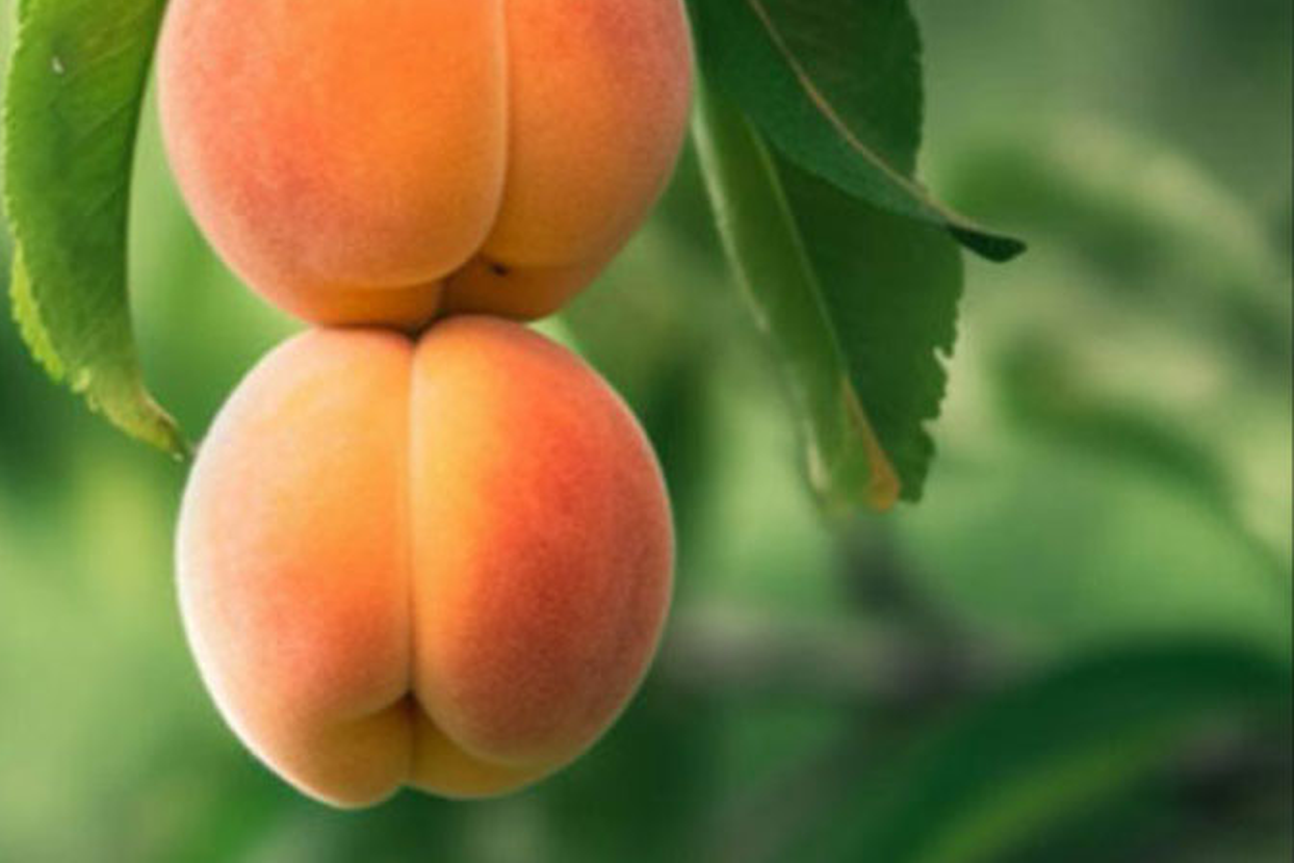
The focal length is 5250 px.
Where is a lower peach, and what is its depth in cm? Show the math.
Pixel: (424, 559)
Edge pixels: (201, 667), (651, 451)
Size in pixels = sqrt((651 - 201)**2 + (667 - 451)**2) = 499 px
Real size ~ 6.1 cm
Distance = focal length * real size / size in pixels = 5250 * 6.1 / 499 = 64.2 cm
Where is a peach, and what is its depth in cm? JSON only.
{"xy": [428, 78], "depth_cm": 63.6}
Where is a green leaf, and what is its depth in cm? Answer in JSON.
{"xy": [114, 12], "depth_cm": 68.2}
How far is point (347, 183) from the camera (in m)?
0.636
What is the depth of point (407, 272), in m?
0.642
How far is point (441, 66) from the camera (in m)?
0.637
